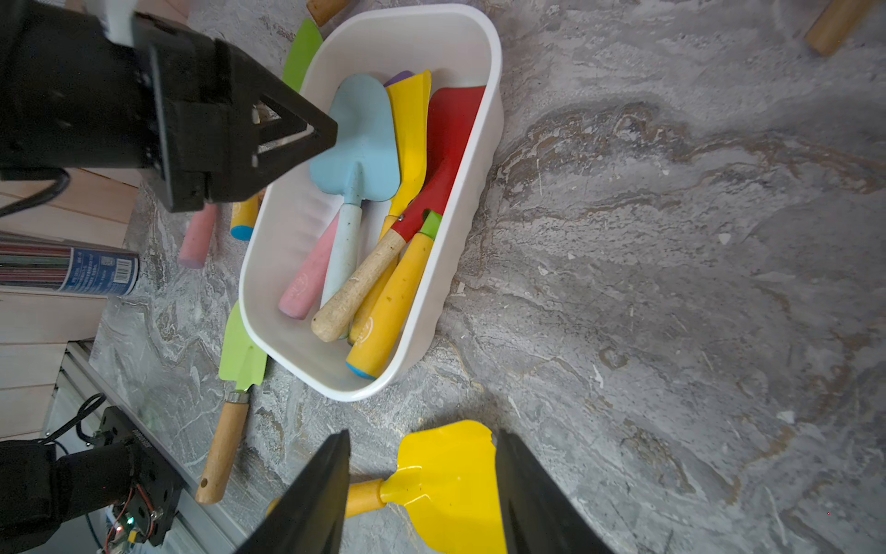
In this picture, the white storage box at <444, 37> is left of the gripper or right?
right
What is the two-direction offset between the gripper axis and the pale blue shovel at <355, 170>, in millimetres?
59 millimetres to the left, then 45 millimetres up
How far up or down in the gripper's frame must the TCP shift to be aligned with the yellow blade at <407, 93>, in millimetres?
97 millimetres up
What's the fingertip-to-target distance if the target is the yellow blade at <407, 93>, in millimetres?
227 millimetres
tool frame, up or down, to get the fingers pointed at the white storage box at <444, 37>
up
